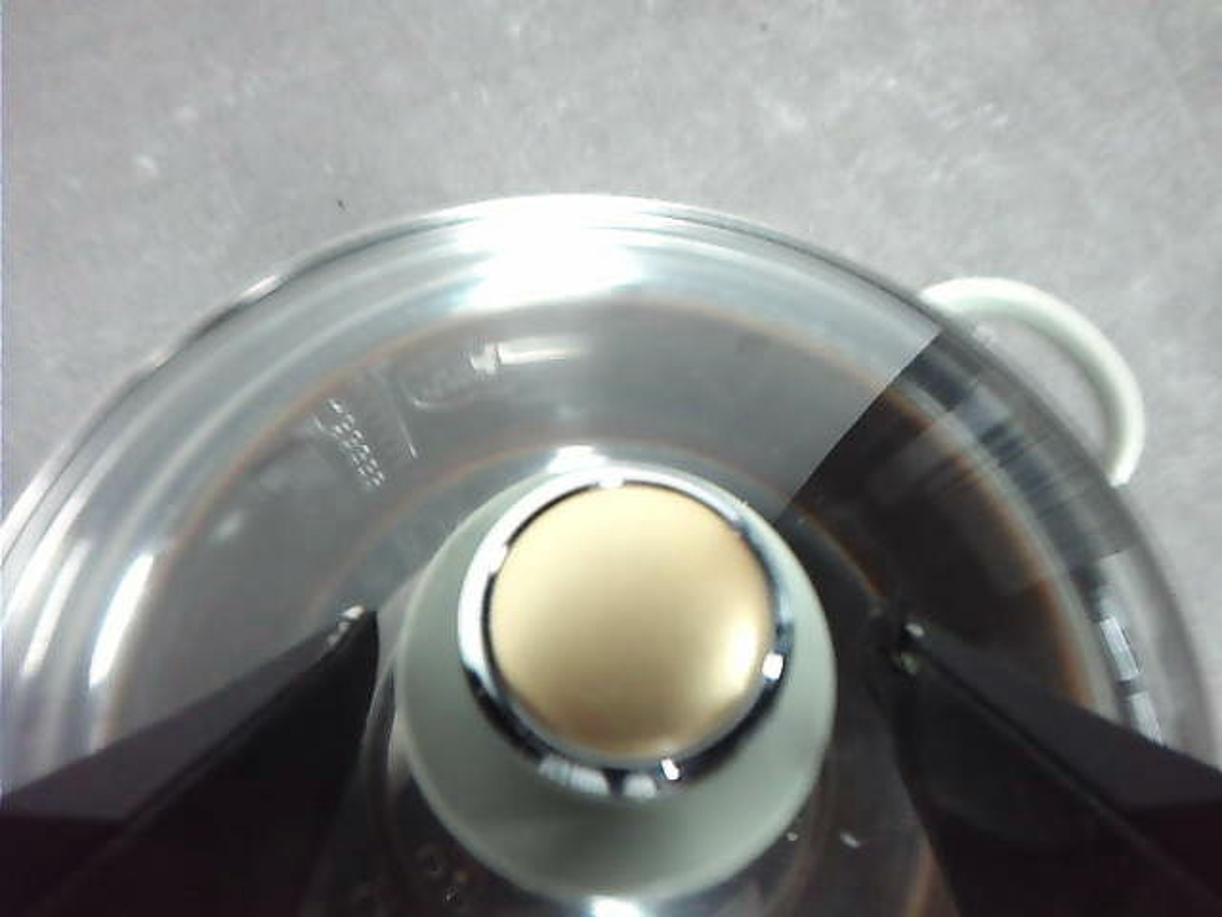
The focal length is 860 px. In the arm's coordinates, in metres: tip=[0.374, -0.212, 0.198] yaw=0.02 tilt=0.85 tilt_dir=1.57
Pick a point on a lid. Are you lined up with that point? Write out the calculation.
Lid: pixel (277, 482)
Where the gripper would land if lowered vertically: (624, 635)
Error right in the image ≈ -0.082 m
Error up in the image ≈ 0.054 m
Image right, in the arm's axes = (cos(yaw), sin(yaw)) = (cos(0.02), sin(0.02)) = (1.000, 0.020)
Image up, in the arm's axes = (-sin(yaw), cos(yaw)) = (-0.020, 1.000)
Move = error right * image right + error up * image up = -0.082 * (1.000, 0.020) + 0.054 * (-0.020, 1.000) = (-0.083, 0.052) m
New position = tip + move = (0.374, -0.212) + (-0.083, 0.052) = (0.291, -0.160) m
Length of the move = sqrt((-0.083)^2 + 0.052^2) = 0.098 m
Lined up (within 0.02 m)? 0.098 >= 0.02, so no
